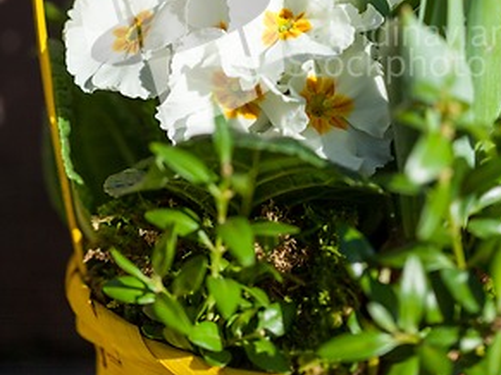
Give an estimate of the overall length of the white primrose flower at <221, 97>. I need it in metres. 0.040 m
